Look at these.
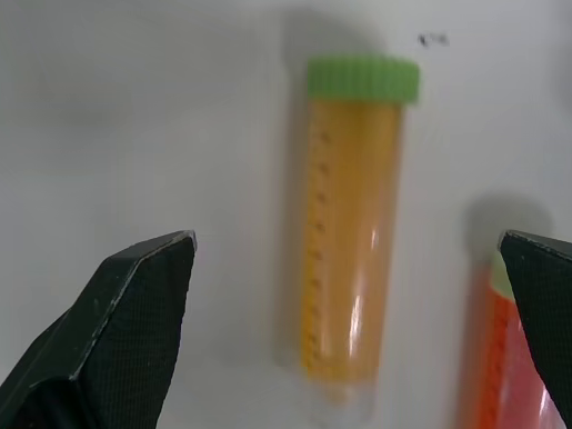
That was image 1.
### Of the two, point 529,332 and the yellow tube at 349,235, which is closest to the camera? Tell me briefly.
Point 529,332 is nearer the lens.

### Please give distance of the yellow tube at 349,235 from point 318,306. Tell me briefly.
Somewhere around 2.5 cm.

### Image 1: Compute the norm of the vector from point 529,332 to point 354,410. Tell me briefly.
Roughly 9.4 cm.

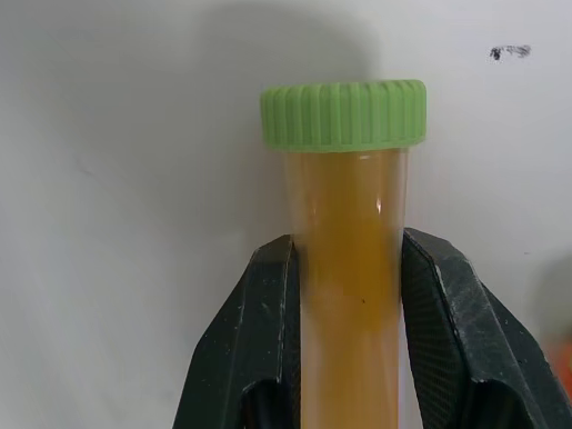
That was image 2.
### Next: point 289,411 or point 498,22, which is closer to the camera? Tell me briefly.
The nearer one is point 289,411.

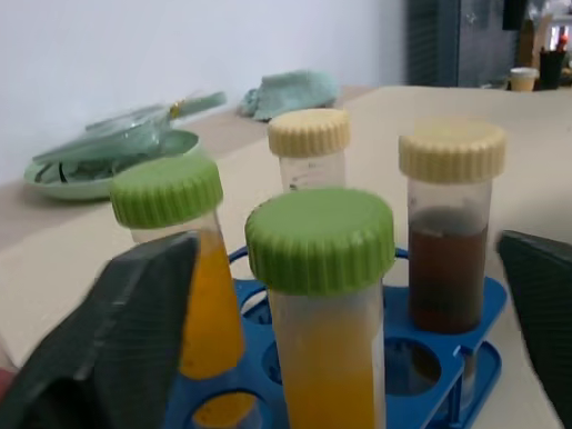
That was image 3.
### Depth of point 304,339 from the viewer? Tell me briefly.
Looks like 10.3 cm.

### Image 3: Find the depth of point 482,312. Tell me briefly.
It's 16.6 cm away.

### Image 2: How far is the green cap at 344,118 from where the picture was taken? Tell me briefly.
It's roughly 7.3 cm from the lens.

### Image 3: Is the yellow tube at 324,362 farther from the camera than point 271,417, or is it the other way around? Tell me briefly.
Point 271,417, by depth.

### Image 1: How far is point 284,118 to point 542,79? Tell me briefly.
9.0 cm

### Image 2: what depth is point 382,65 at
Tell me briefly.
9.8 cm.

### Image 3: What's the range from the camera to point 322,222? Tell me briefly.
The depth is 9.7 cm.

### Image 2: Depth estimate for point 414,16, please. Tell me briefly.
9.6 cm or so.

